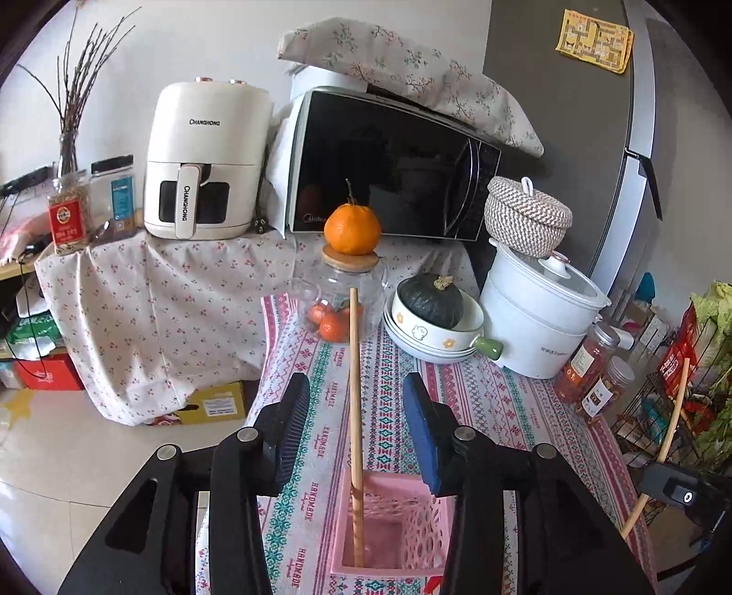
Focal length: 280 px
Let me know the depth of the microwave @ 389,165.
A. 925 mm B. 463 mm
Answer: B
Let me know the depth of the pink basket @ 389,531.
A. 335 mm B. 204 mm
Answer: B
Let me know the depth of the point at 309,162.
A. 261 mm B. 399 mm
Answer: B
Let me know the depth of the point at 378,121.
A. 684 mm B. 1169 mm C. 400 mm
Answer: C
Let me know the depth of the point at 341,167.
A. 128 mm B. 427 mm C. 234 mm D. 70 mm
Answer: B
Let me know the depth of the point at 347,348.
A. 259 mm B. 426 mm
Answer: B
